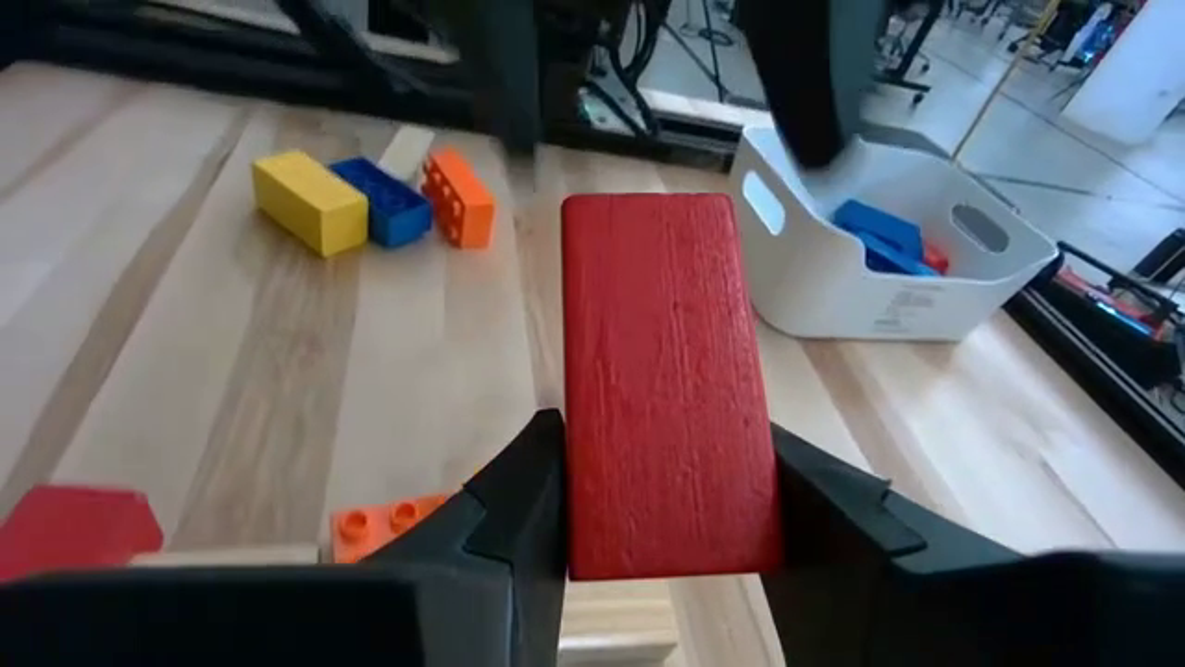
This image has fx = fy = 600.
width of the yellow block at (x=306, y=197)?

4.0 cm

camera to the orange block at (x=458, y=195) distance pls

35.2 cm

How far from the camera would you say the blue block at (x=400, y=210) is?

34.6 cm

